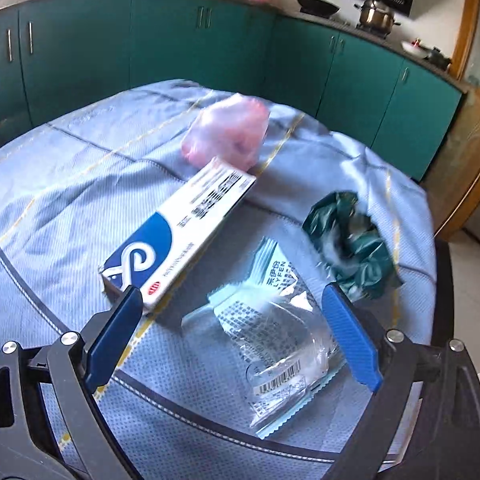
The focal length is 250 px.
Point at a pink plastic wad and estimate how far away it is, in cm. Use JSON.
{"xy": [225, 133], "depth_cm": 20.2}
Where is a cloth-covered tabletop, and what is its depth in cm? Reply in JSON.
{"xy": [38, 209], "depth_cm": 16.9}
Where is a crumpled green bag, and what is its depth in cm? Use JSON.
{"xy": [353, 237], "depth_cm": 14.6}
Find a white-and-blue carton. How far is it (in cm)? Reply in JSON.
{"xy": [178, 237], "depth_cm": 14.6}
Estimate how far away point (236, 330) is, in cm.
10.1
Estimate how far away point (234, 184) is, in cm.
19.0
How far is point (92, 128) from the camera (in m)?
0.280
